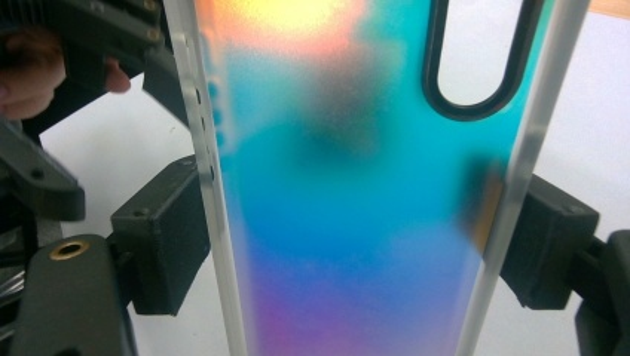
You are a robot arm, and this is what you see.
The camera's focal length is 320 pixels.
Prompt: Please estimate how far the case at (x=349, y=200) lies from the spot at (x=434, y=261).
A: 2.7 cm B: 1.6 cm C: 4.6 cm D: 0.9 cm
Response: A

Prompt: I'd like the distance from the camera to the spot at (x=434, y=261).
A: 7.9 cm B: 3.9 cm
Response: A

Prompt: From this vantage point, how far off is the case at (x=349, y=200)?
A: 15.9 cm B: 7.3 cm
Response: B

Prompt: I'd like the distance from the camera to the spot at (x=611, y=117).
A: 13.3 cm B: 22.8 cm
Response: B

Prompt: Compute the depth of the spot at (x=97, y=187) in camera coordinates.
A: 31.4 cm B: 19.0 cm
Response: A

